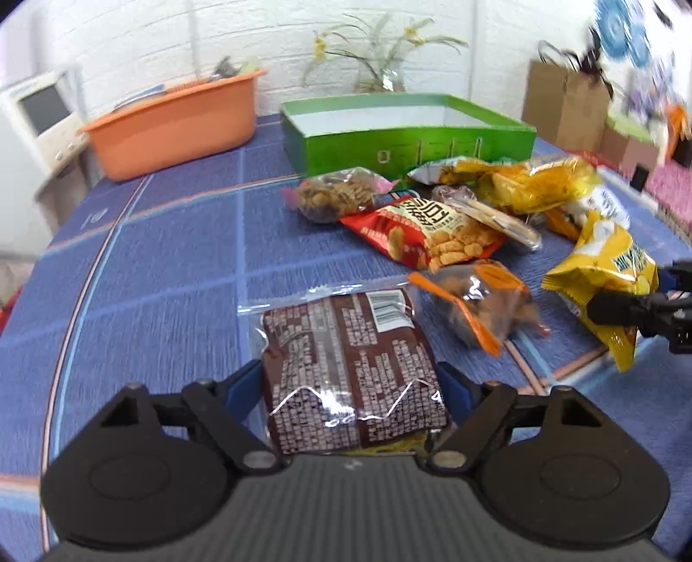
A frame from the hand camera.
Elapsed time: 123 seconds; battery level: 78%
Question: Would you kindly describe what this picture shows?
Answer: A black gripper is around a brown packet on a blue tablecloth, with several colourful snack packets, a green box and an orange basin behind it, and another black gripper at the right holding a yellow packet.

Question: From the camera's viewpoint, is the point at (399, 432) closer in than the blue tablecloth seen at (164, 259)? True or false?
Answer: True.

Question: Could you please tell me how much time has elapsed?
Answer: The elapsed time is 123 seconds.

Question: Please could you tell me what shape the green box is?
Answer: The green box is rectangular.

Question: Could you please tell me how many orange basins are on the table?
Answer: There is one orange basin on the table.

